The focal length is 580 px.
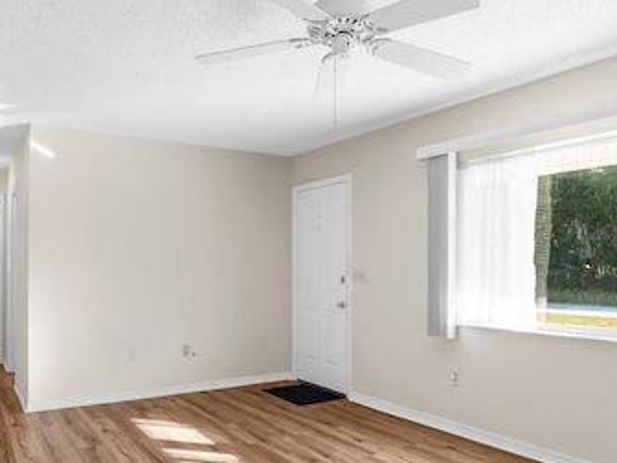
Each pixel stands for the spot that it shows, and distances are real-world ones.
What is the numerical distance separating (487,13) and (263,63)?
1361 millimetres

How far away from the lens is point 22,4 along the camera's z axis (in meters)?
2.83

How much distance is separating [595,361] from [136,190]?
424 centimetres

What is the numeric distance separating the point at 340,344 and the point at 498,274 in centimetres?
209

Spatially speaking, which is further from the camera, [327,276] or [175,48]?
[327,276]

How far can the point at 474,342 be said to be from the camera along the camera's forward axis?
404cm

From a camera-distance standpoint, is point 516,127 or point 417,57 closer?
point 417,57

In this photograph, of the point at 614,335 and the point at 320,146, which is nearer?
the point at 614,335

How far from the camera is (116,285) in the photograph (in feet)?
18.0

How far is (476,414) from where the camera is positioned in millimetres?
3975

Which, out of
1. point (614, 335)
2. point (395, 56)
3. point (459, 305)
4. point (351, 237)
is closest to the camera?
point (395, 56)

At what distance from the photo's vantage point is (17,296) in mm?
6144

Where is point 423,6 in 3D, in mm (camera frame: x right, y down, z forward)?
(427, -818, 2141)

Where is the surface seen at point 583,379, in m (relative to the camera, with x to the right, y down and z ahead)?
(1.66, 0.89, 3.28)

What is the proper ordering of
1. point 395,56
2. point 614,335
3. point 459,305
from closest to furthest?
point 395,56, point 614,335, point 459,305

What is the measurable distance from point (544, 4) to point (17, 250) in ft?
17.8

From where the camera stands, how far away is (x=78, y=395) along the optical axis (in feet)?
17.1

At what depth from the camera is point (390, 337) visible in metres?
4.88

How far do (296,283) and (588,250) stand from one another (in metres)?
3.48

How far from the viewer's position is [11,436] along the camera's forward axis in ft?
14.1

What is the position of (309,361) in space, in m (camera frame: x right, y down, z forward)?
(0.02, 1.38, 6.01)

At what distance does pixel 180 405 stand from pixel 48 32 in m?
3.29

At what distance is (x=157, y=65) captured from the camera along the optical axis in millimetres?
3604
